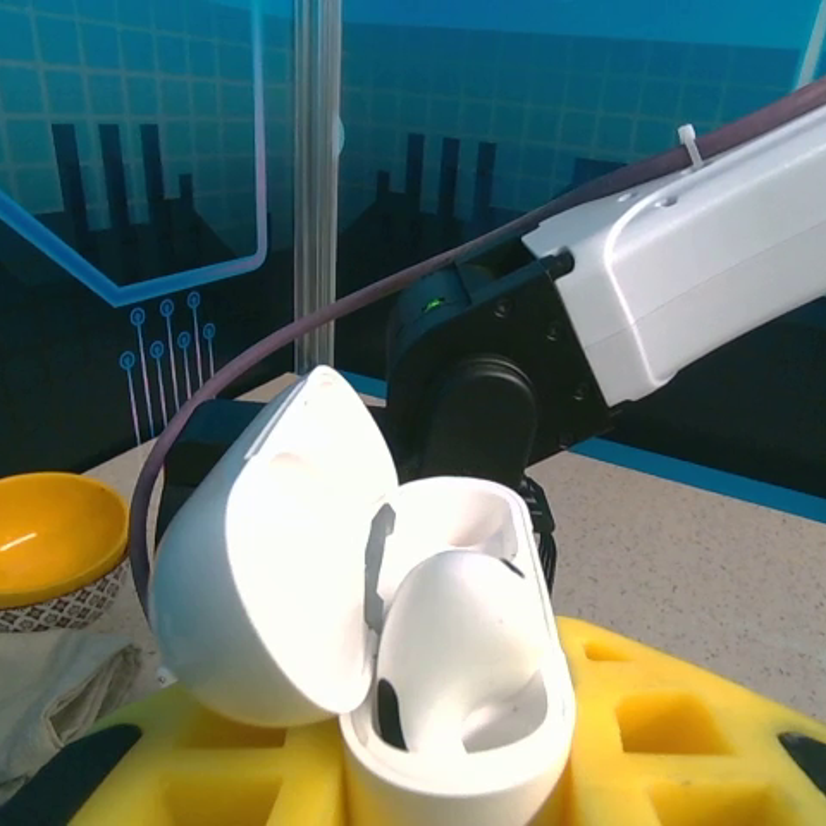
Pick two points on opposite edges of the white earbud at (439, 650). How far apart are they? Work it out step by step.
True size ~ 1.5 cm
Endpoints: (383, 631), (528, 680)
Size in pixels = sqrt((528 - 383)**2 + (680 - 631)**2) = 153 px
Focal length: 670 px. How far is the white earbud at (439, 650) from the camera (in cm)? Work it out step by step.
Distance from the camera = focal length * true size / size in pixels = 670 * 1.5 / 153 = 6.6 cm
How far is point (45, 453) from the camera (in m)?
0.583
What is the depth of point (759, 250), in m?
0.203
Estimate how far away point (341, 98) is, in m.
0.770
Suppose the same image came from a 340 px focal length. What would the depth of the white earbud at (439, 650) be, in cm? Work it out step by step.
Distance from the camera = focal length * true size / size in pixels = 340 * 1.5 / 153 = 3.3 cm
